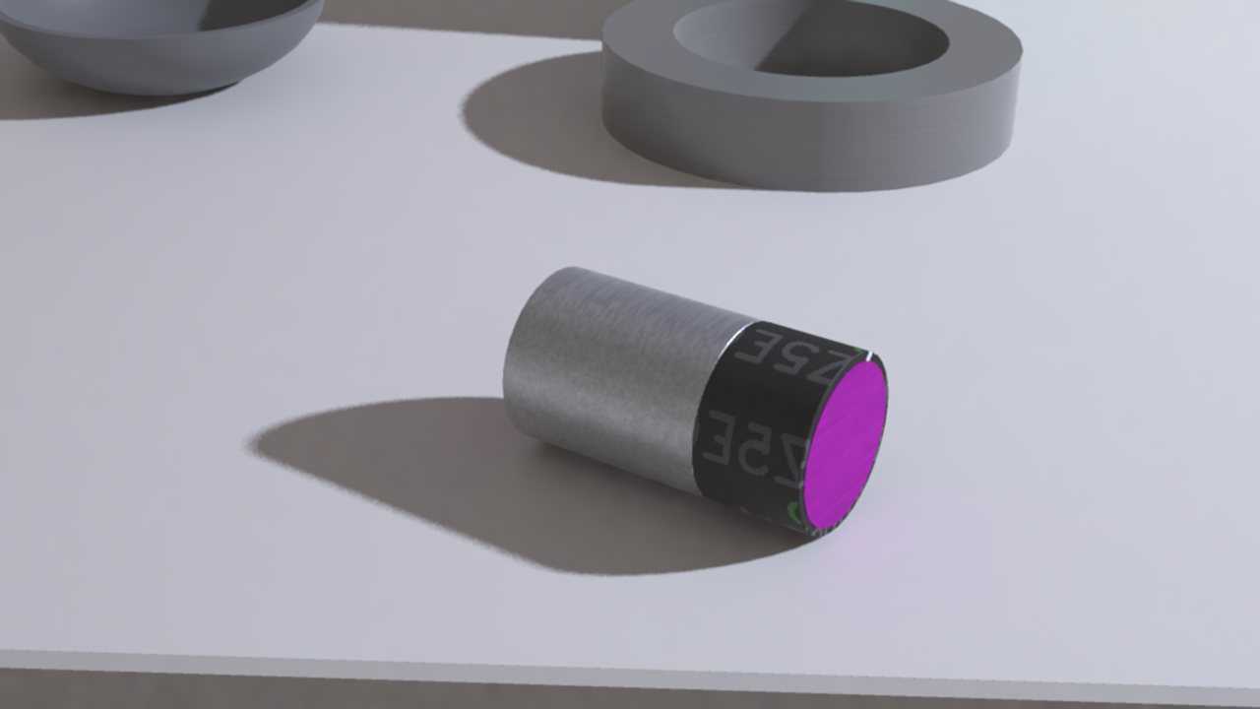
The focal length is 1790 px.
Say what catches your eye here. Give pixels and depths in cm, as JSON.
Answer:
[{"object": "battery", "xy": [698, 397], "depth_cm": 30.0}, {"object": "bowl", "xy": [156, 54], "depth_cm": 47.9}]

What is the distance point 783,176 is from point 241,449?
0.175 m

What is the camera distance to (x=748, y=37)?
0.530m

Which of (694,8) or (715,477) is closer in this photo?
(715,477)

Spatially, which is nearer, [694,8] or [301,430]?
[301,430]

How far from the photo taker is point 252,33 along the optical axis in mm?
489

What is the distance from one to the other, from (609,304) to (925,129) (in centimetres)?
16.4

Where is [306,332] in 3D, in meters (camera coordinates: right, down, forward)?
(-0.068, -0.005, 0.376)

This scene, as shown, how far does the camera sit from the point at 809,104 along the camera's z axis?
443 millimetres

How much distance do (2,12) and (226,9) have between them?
7.8 cm

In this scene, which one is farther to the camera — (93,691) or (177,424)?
(177,424)

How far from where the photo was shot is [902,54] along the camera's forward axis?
0.521 meters

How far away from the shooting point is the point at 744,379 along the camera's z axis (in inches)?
11.70

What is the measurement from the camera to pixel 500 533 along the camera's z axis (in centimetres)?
30.8

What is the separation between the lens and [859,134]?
17.57 inches

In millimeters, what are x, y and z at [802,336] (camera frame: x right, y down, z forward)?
(29, -3, 304)

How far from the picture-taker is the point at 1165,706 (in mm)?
272

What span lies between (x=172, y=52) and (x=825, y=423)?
0.260 meters
